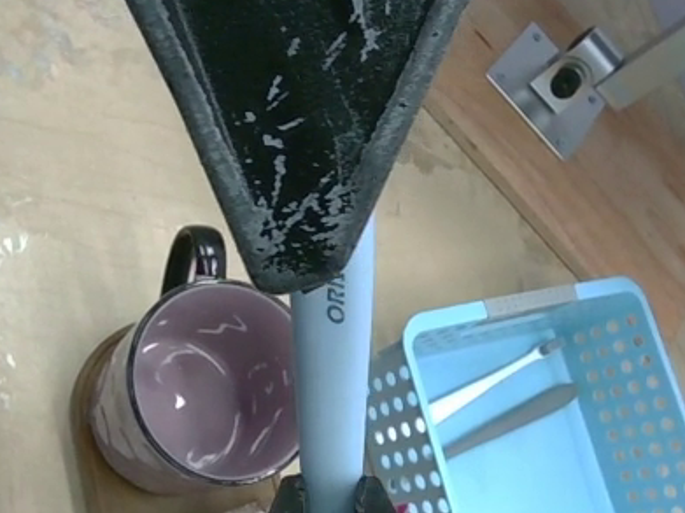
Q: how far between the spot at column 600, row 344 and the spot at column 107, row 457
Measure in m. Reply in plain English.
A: Close to 0.354 metres.
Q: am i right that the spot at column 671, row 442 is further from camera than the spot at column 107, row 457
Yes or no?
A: Yes.
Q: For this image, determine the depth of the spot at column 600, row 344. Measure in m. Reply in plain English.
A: It's 0.546 metres away.
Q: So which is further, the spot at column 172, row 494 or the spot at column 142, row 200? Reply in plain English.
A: The spot at column 142, row 200 sits farther back.
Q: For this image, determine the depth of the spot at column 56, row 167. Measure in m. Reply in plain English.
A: Roughly 0.440 metres from the viewpoint.
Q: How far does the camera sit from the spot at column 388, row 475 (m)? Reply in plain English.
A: Close to 0.445 metres.
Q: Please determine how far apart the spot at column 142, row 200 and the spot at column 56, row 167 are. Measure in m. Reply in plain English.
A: It's about 0.051 metres.
